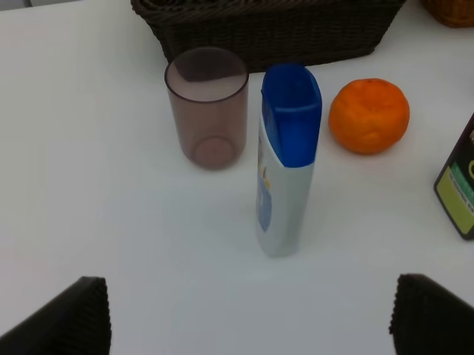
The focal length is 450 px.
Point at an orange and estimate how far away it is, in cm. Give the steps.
Pixel: (369, 114)
Edge pixels: (329, 116), (409, 116)
Size in pixels = 409 - 329 = 80 px
Actual size ≈ 7.2 cm
Distance from the camera = focal length · actual size / size in pixels = 450 · 7.2 / 80 = 40.5 cm
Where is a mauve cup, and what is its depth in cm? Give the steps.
Pixel: (206, 80)
Edge pixels: (199, 48), (227, 165)
Size in pixels = √((227 - 199)² + (165 - 48)²) = 120 px
Actual size ≈ 11.0 cm
Distance from the camera = focal length · actual size / size in pixels = 450 · 11.0 / 120 = 41.2 cm
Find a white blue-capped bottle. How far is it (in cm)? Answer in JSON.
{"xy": [292, 105], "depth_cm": 25.6}
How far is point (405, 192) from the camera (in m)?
0.422
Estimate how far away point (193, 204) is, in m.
0.415
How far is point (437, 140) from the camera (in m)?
0.458
